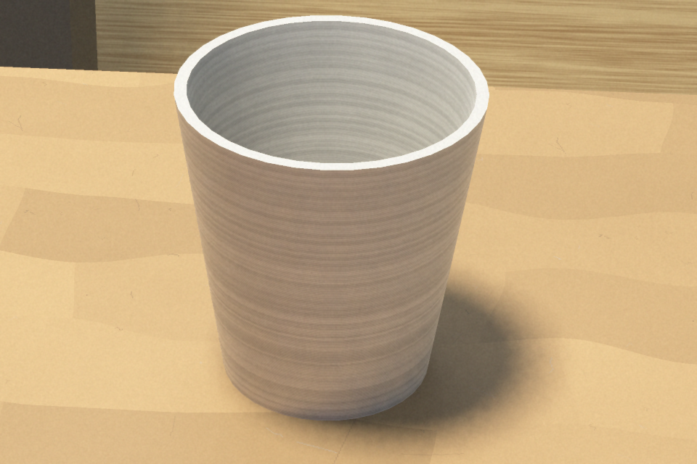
closest to cam between the cup located at column 329, row 235 and the surface at column 265, row 9? The cup located at column 329, row 235.
Range to the surface at column 680, row 56? Approximately 250.5 centimeters.
distance camera the surface at column 430, row 337 Approximately 59.1 centimeters.
Where along the depth axis is the surface at column 224, row 246, counting from the camera? Approximately 56.3 centimeters.
What's the distance from my viewpoint to the surface at column 353, row 71? Approximately 60.0 centimeters.
Compare the depth of the surface at column 414, row 25 and the surface at column 359, row 408; which is closer to the camera? The surface at column 359, row 408.
